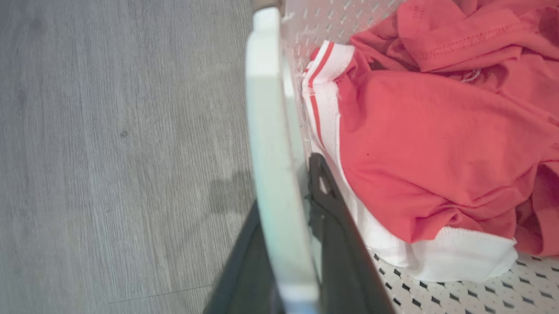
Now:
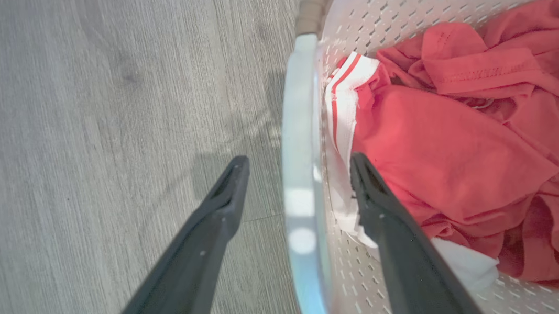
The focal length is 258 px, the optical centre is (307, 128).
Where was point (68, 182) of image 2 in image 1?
[102, 39]
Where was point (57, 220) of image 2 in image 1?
[90, 63]
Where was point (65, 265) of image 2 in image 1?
[91, 93]
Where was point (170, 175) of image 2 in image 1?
[173, 33]
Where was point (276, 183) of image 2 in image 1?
[242, 40]
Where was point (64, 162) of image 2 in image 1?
[101, 26]
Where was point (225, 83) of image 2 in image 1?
out of view
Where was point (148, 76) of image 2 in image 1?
out of view
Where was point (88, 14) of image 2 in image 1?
out of view
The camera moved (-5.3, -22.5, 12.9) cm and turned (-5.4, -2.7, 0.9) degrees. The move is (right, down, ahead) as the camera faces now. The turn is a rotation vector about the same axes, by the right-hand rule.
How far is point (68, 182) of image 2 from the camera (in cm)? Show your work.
Same point in image 1: (102, 39)
Lens distortion: too large to triangulate
Depth by eye ≈ 25.6 cm
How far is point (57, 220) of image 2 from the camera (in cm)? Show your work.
Same point in image 1: (90, 63)
Lens distortion: too large to triangulate
Depth by eye ≈ 25.5 cm
